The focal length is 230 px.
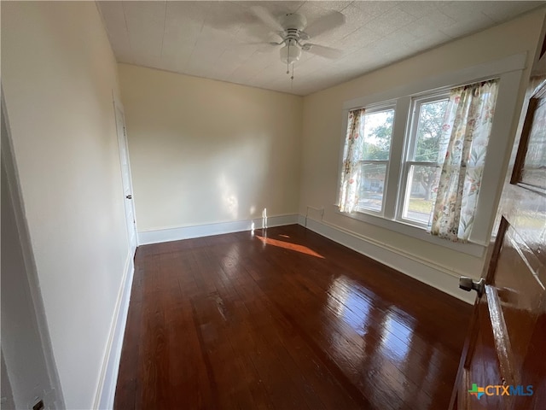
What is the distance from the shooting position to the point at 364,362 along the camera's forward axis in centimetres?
160

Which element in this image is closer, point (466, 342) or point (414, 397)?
point (466, 342)

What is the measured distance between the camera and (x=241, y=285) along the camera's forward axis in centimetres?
252

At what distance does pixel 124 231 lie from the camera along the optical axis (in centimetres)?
252

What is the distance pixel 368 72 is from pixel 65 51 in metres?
3.16

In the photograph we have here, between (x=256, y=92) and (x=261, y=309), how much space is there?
342cm

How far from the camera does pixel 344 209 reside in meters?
3.58

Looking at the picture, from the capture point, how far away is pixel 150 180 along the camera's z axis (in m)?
3.43

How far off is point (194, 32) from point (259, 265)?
260 centimetres

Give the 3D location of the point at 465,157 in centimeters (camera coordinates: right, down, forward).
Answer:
(182, -45, 220)

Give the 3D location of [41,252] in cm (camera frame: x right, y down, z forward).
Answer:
(-69, 14, 69)

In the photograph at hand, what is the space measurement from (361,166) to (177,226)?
2990mm

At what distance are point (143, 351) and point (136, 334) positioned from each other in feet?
0.72

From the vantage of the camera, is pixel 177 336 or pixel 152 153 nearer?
pixel 177 336

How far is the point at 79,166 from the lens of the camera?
117cm

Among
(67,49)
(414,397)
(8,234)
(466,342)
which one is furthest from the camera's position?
(414,397)

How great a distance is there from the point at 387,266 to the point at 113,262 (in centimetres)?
300

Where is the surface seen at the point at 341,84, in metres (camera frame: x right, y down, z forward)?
(1.05, -1.83, 3.55)

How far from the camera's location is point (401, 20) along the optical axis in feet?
6.32

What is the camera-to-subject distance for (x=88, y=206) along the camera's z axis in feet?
4.11

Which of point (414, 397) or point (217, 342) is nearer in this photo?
point (414, 397)

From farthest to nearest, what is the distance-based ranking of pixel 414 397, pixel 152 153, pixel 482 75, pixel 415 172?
pixel 152 153 > pixel 415 172 > pixel 482 75 > pixel 414 397

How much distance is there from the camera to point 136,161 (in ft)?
10.8
